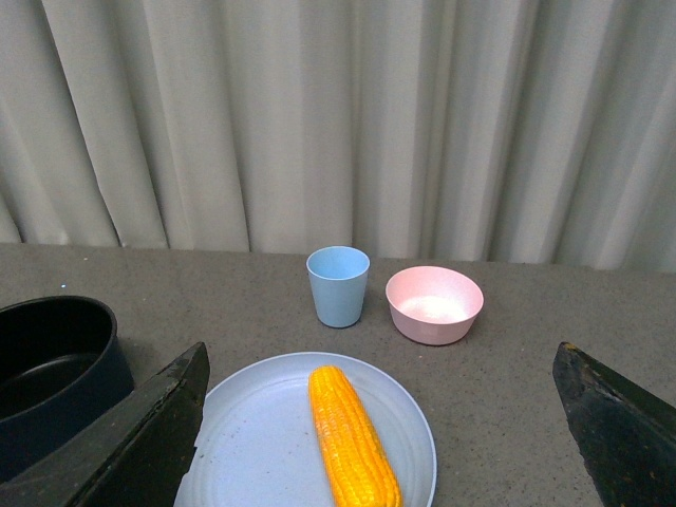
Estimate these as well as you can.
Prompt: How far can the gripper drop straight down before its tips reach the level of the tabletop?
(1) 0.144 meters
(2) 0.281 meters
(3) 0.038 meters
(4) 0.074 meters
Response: 2

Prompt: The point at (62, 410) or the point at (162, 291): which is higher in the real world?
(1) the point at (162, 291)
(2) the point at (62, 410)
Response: 2

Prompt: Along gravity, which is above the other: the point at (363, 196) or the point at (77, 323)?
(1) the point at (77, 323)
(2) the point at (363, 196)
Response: 2

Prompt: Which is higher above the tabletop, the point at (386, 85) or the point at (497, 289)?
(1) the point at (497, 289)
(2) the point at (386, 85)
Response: 2

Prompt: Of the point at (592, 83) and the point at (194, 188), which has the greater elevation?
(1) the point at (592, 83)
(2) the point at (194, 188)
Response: 1

